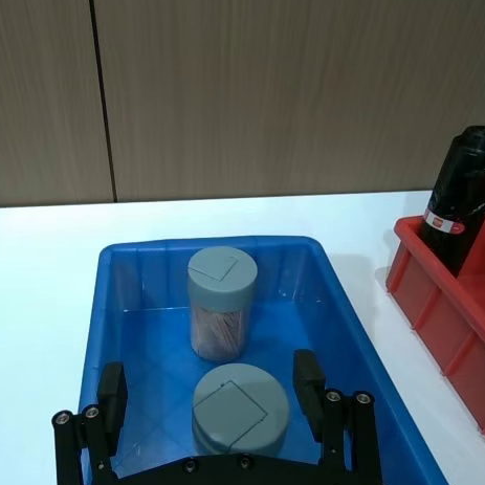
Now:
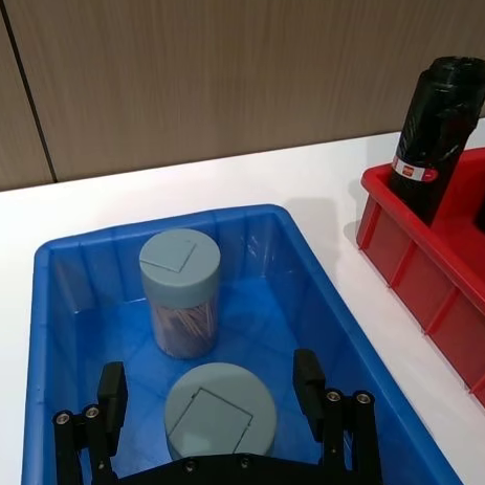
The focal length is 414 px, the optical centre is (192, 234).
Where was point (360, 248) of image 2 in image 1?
[389, 291]
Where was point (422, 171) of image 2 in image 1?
[451, 224]
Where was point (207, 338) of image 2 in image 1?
[237, 346]
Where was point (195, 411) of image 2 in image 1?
[223, 389]
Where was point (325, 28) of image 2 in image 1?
[374, 90]
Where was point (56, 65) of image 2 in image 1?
[133, 100]
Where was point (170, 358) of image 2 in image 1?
[201, 359]
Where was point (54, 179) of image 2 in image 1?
[115, 199]
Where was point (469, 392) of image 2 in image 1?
[482, 433]
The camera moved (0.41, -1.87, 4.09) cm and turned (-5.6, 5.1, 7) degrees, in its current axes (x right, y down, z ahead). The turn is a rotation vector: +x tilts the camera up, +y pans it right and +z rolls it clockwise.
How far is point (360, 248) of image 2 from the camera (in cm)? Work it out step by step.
Match in image 1: (389, 291)
Lens distortion: small
With the camera's turn undone = (389, 291) rotated by (5.6, -5.1, -7) degrees = (347, 228)
Disparity in y = 228 - 248 = -20 px
Pixels from centre = 228 - 234 = -6 px
Depth = (focal length × move down - pixels from centre × move ahead) / disparity = (414 × (-1.87) - (-6) × 4.09) / (-20) = (-774.18 - (-24.54)) / (-20) = -749.64 / (-20) = 37.5 cm
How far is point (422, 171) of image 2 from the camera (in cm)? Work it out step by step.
Match in image 1: (451, 224)
Lens distortion: small
With the camera's turn undone = (451, 224) rotated by (5.6, -5.1, -7) degrees = (399, 157)
Disparity in x = 399 - 422 = -23 px
Pixels from centre = 399 - 192 = 207 px
Depth = (focal length × move right - pixels from centre × move ahead) / disparity = (414 × 0.41 - 207 × 4.09) / (-23) = (169.74 - 846.63) / (-23) = -676.89 / (-23) = 29.4 cm
